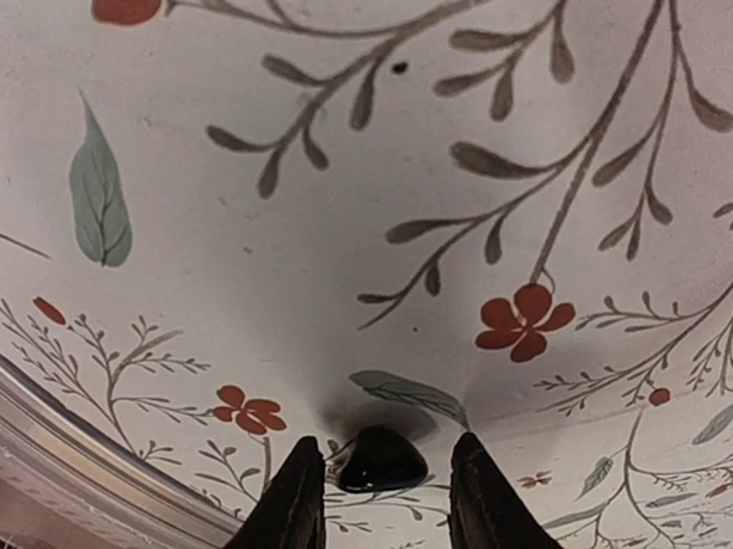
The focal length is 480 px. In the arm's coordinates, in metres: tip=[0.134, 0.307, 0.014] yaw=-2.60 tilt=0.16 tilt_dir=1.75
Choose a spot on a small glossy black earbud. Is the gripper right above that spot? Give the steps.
Small glossy black earbud: at (378, 458)
Going straight down, the gripper lands at: (386, 440)
Offset right in the image: about -0.002 m
Offset up in the image: about -0.005 m
Image right, in the arm's axes = (cos(yaw), sin(yaw)) = (cos(-2.60), sin(-2.60)) = (-0.857, -0.516)
Image up, in the arm's axes = (-sin(yaw), cos(yaw)) = (0.516, -0.857)
Move = offset right * image right + offset up * image up = -0.002 * (-0.857, -0.516) + (-0.005) * (0.516, -0.857) = (-0.001, 0.005) m
Target = tip + move = (0.134, 0.307) + (-0.001, 0.005) = (0.133, 0.312) m
Distance to move = sqrt((-0.001)^2 + 0.005^2) = 0.005 m
Lined up (within 0.02 m)? 0.005 < 0.02, so yes
